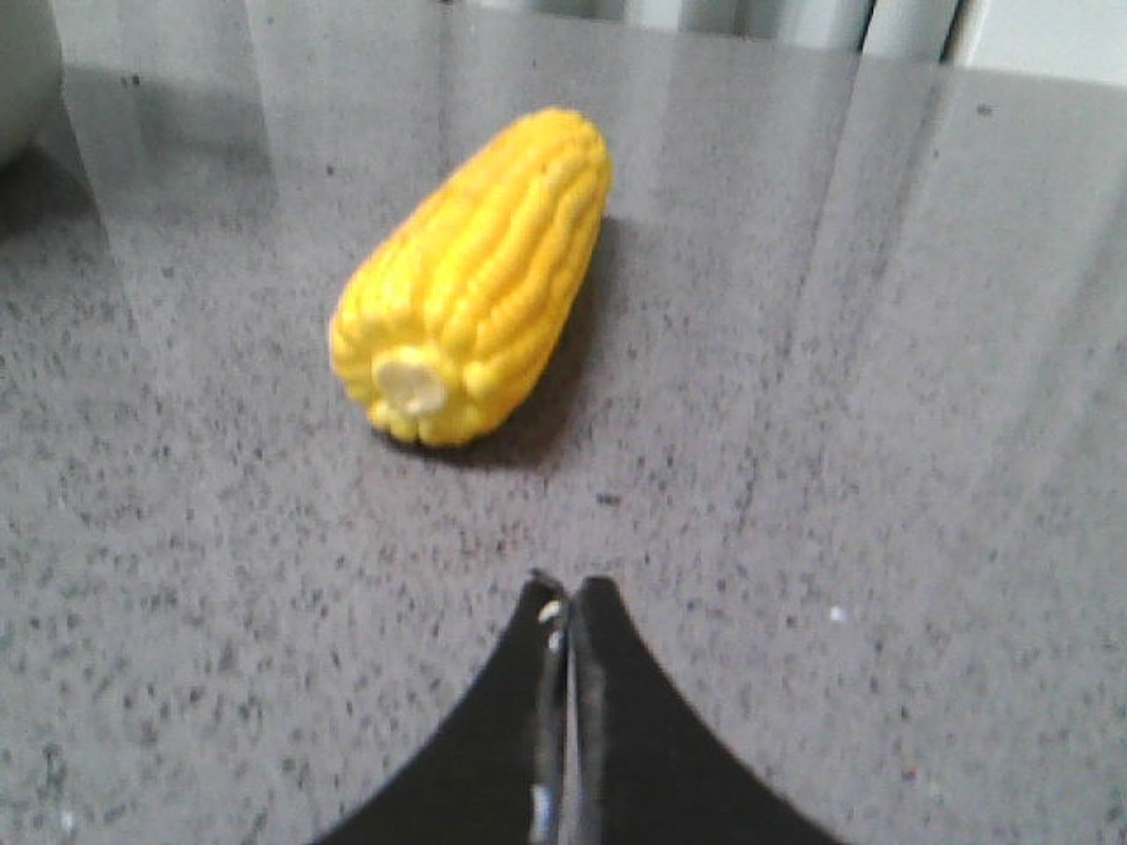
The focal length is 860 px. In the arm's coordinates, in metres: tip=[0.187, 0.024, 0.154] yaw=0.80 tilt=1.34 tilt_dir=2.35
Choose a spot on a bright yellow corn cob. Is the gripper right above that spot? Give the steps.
Bright yellow corn cob: pixel (448, 321)
Spot straight below the gripper: (560, 829)
Error right in the picture: about -0.026 m
Error up in the picture: about 0.092 m
Picture right, in the arm's axes = (cos(yaw), sin(yaw)) = (cos(0.80), sin(0.80)) = (0.697, 0.717)
Picture up, in the arm's axes = (-sin(yaw), cos(yaw)) = (-0.717, 0.697)
Move = error right * picture right + error up * picture up = -0.026 * (0.697, 0.717) + 0.092 * (-0.717, 0.697) = (-0.084, 0.045) m
Goal = tip + move = (0.187, 0.024) + (-0.084, 0.045) = (0.103, 0.069) m
Distance to move = sqrt((-0.084)^2 + 0.045^2) = 0.095 m
Lined up (within 0.02 m)? 0.095 >= 0.02, so no
